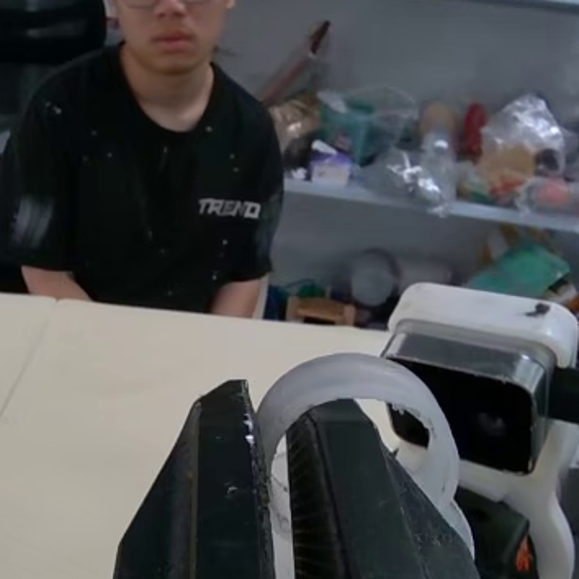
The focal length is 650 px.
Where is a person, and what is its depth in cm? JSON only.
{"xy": [156, 139], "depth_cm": 91.7}
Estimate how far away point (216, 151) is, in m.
0.950
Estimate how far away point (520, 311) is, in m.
0.174
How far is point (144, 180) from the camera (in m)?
0.930
